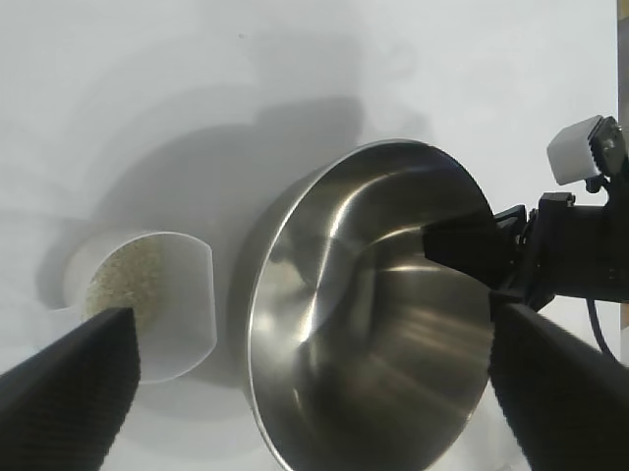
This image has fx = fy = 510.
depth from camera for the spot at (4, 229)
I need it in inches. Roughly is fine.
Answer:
11 in from the camera.
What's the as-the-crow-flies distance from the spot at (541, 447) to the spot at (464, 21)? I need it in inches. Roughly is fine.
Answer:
The distance is about 19 in.
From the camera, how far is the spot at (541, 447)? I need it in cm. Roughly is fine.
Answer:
Its depth is about 10 cm.
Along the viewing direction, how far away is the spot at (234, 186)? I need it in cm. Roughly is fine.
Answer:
Around 36 cm.
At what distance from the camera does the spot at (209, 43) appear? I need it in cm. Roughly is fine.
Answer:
That's 34 cm.
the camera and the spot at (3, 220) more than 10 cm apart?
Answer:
yes
